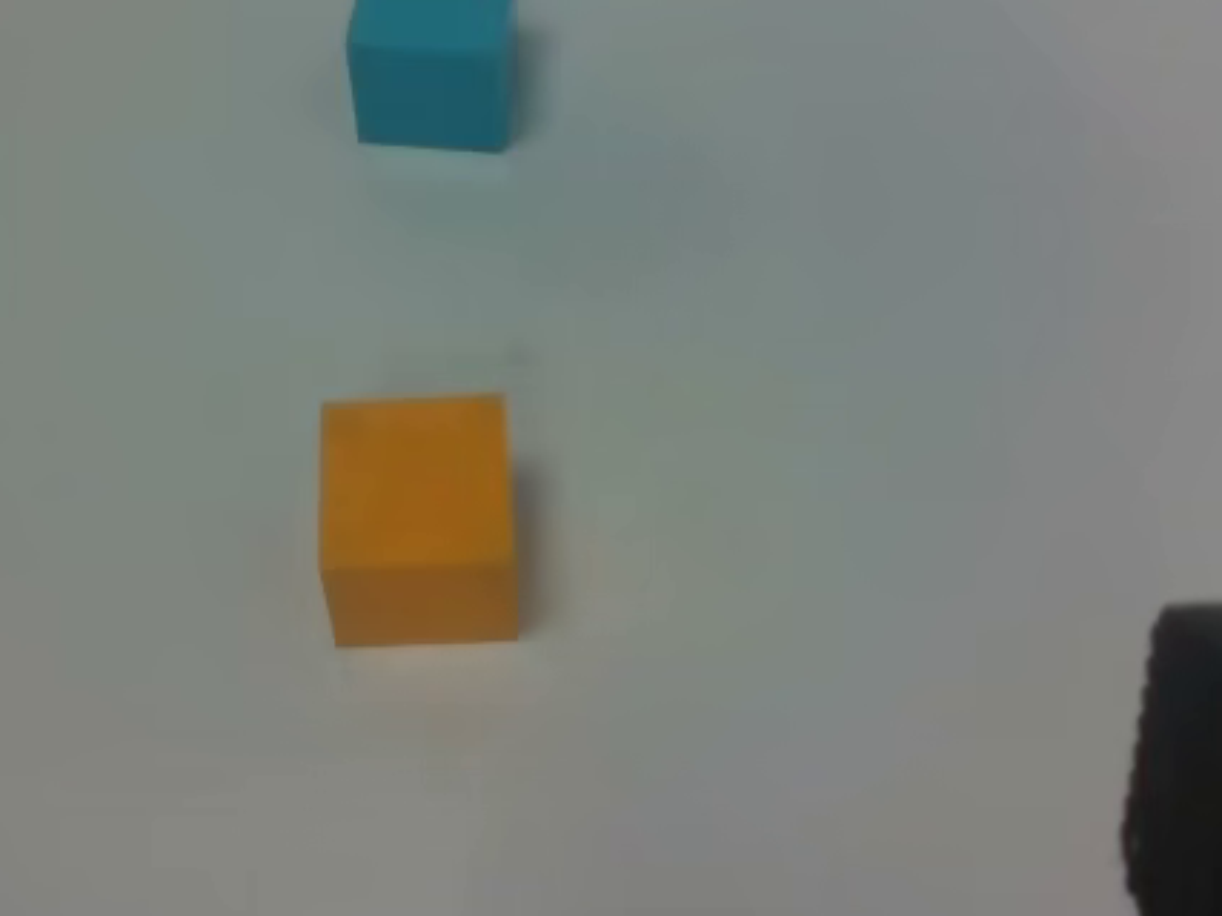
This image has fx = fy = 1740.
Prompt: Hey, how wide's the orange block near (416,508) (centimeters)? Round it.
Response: I'd put it at 4 cm.

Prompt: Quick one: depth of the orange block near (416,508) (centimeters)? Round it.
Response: The depth is 36 cm.

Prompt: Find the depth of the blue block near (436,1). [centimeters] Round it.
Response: Around 45 cm.

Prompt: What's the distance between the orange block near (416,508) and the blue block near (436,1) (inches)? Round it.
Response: Estimated: 6 in.

